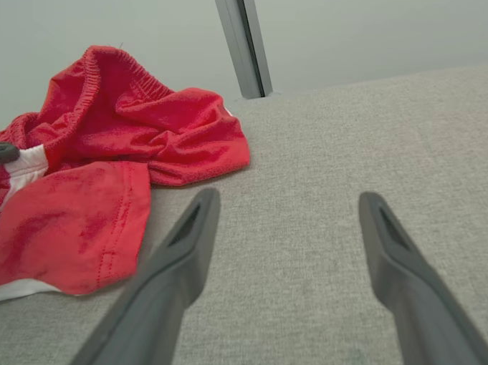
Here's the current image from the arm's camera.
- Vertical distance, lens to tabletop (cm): 15.5
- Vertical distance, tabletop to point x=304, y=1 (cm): 1.6
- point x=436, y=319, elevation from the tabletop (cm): 8.8
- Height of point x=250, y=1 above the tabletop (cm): 2.7
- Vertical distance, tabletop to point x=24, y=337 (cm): 0.0
